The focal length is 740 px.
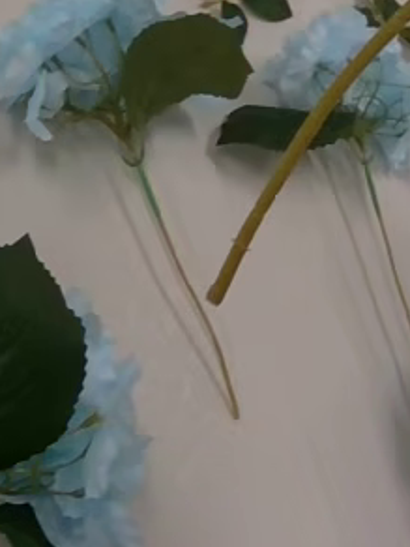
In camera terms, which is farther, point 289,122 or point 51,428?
point 289,122

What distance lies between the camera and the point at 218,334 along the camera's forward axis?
46.9 centimetres

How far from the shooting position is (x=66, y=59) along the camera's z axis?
426 millimetres

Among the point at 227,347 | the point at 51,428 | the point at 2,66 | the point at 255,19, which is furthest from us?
the point at 255,19

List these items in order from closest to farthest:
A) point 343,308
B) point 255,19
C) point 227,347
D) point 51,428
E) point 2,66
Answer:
point 51,428
point 2,66
point 227,347
point 343,308
point 255,19

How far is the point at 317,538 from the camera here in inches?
17.65

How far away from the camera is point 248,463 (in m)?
0.443

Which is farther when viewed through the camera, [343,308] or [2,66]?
[343,308]

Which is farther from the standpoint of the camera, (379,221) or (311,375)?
(379,221)

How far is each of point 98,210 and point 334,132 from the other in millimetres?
184

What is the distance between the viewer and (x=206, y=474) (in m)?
0.425

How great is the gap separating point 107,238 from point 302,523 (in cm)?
20.1

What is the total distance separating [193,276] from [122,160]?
0.090m

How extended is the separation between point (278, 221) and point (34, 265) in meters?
0.264

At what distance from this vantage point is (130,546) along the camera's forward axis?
0.348 m

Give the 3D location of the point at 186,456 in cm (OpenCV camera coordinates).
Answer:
(-1.1, 10.1, 42.3)

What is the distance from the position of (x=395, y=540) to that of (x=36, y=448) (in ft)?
0.872

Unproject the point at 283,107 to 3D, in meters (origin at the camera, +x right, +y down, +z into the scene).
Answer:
(0.058, -0.123, 0.544)

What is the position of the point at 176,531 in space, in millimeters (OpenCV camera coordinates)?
(-16, 135, 403)

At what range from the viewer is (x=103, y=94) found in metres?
0.457

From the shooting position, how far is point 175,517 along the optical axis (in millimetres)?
405

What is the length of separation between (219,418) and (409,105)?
0.296 meters

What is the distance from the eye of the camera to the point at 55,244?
1.413ft
